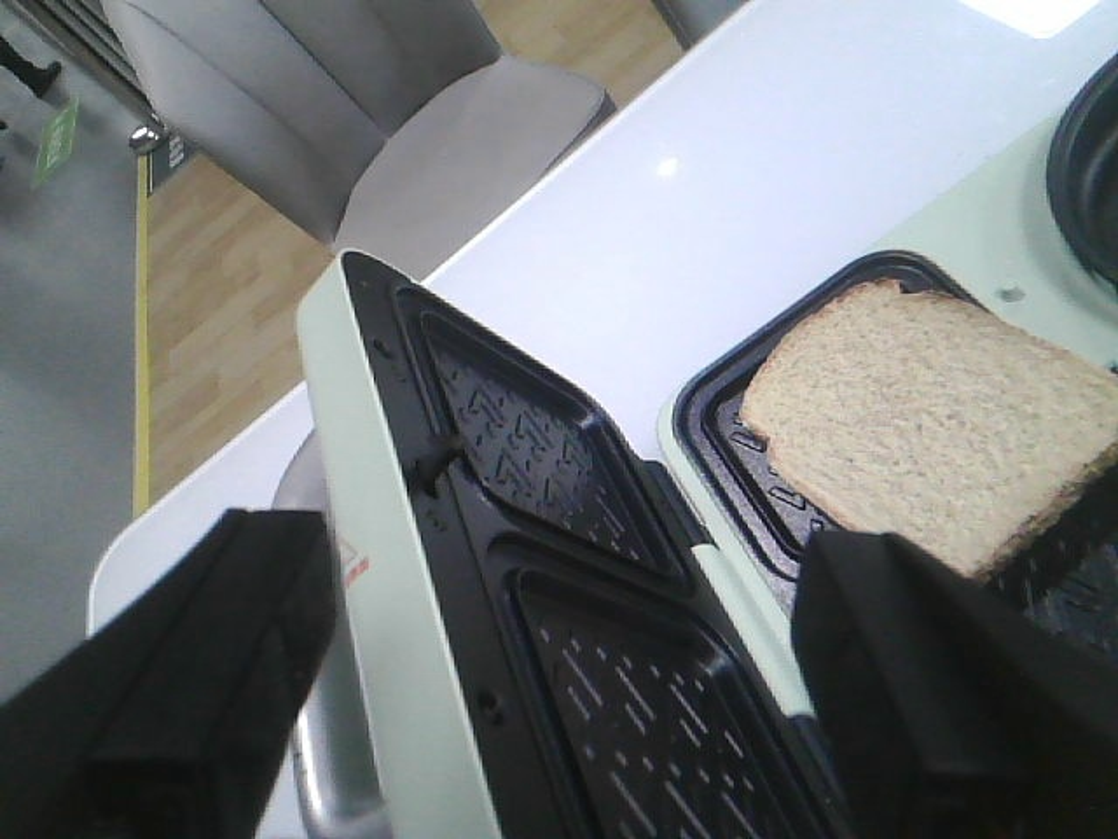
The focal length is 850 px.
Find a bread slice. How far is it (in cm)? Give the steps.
Location: (937, 427)
Opposite edges: (775, 350), (1076, 497)
Apparent size = √((1076 − 775)² + (497 − 350)²) = 335 px
True size ≈ 13.3 cm
Depth = focal length × true size ÷ apparent size = 850 × 13.3 ÷ 335 = 33.7 cm
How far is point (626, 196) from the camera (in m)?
0.608
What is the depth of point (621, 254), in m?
0.580
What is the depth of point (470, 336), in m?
0.336
